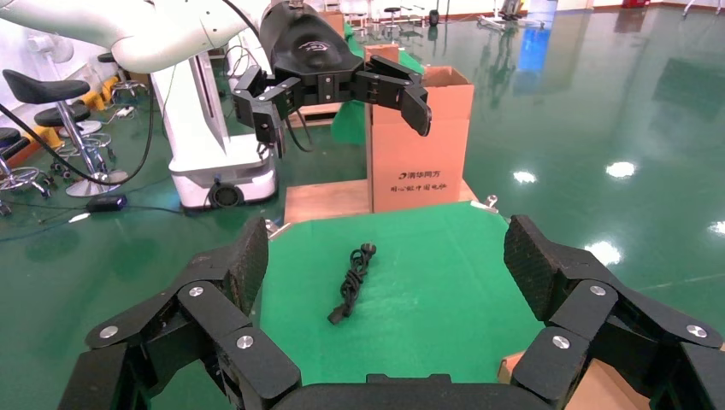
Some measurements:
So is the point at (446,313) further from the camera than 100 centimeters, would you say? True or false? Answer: false
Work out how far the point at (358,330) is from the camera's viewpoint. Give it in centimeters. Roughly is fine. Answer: approximately 64 centimeters
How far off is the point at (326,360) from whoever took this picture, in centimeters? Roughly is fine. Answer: approximately 60 centimeters
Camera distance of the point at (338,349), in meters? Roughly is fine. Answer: approximately 0.61 meters
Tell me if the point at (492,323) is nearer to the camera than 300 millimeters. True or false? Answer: false
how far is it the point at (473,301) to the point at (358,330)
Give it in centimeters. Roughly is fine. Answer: approximately 22 centimeters
